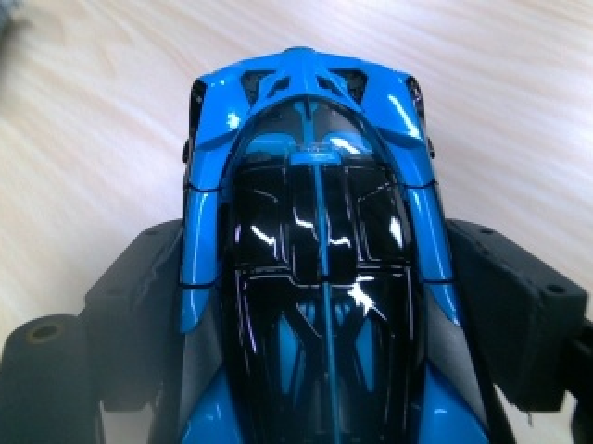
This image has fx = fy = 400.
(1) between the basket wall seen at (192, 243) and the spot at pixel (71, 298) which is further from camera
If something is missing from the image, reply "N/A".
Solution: N/A
